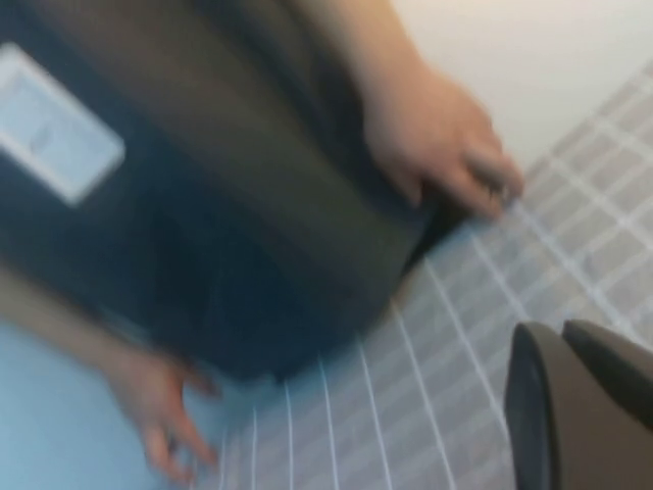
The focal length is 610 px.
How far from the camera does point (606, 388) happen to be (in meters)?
0.09

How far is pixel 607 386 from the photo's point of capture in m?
0.09

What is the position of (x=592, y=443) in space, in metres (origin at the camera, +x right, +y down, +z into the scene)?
(0.030, 0.021, 0.068)

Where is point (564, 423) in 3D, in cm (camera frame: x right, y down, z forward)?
(3.0, 2.1, 7.4)

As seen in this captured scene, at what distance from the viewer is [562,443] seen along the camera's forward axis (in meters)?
0.07

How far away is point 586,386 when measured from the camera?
8.6cm

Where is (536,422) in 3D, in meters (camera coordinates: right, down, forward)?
(0.034, 0.027, 0.096)

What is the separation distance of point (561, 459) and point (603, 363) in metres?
0.04

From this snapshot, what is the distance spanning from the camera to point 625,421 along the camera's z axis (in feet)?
0.25

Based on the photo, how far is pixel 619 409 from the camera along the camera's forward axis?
0.08 metres

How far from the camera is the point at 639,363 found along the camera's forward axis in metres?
0.09

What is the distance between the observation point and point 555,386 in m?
0.09

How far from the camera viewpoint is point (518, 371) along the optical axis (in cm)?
11.3
